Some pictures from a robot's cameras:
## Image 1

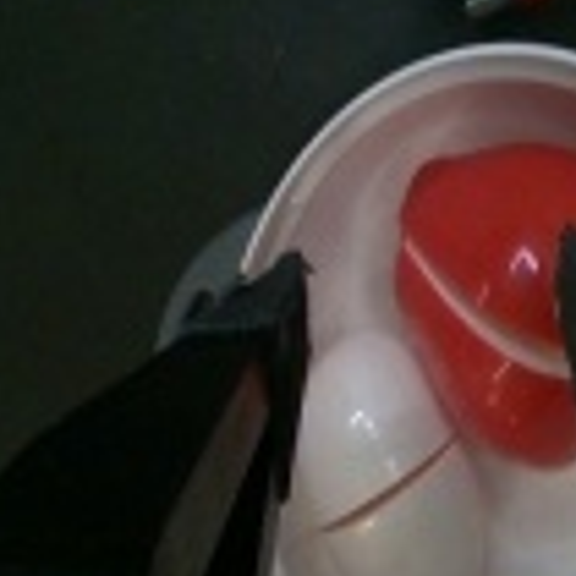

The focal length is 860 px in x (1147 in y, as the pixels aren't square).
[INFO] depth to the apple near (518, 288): 6.8 inches
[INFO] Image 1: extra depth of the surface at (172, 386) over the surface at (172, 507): 0.8 inches
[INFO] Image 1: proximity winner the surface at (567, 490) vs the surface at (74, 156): the surface at (567, 490)
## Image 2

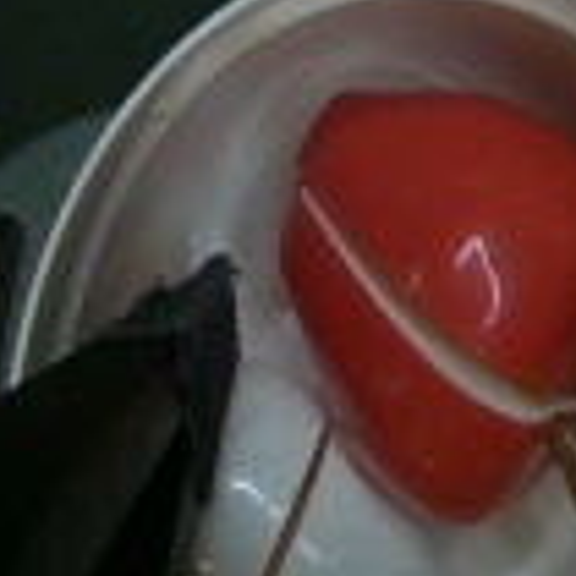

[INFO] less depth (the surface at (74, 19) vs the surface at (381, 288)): the surface at (381, 288)
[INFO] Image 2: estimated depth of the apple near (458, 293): 5.0 inches
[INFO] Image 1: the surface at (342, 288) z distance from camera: 8.0 inches
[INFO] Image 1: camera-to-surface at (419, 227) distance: 7.4 inches
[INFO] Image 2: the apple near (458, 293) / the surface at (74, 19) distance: 3.8 inches
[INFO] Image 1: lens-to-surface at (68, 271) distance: 10.2 inches
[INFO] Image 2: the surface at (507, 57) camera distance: 5.2 inches
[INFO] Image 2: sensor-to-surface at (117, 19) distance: 7.0 inches
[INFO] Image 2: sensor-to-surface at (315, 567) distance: 5.4 inches
